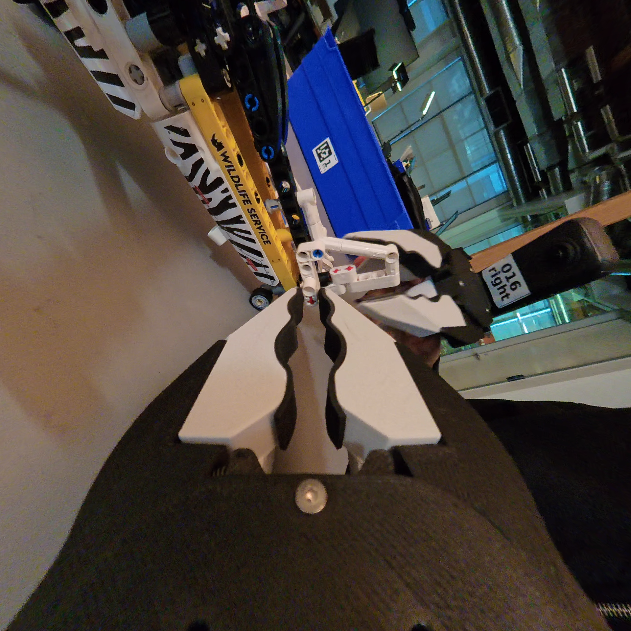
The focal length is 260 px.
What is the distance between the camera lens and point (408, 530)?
4.6 cm

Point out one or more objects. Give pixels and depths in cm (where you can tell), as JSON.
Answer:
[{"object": "blue bin", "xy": [341, 153], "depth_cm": 37.6}, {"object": "brick-built plane model", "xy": [239, 191], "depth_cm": 10.9}, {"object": "small wheel", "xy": [261, 299]}]

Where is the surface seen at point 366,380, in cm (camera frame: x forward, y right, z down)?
(8.0, 1.5, 1.9)

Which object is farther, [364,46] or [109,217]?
[364,46]

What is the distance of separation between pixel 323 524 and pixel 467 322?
0.641ft

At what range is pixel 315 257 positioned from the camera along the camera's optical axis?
0.133 m

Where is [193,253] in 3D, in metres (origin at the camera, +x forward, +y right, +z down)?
(0.149, -0.069, -0.035)

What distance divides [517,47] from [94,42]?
5712 millimetres

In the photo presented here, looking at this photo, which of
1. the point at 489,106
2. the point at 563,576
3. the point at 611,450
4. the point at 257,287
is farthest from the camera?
the point at 489,106

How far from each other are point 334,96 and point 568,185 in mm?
5249

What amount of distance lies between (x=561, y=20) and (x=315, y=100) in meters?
4.923

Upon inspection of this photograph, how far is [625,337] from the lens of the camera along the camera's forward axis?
2.678 m

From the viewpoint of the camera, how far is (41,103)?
0.354ft

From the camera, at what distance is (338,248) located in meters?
0.135

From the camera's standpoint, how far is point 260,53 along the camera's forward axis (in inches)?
3.24

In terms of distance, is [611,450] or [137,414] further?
[611,450]

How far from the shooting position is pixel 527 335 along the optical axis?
3415mm

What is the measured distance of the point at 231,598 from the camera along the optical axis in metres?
0.039
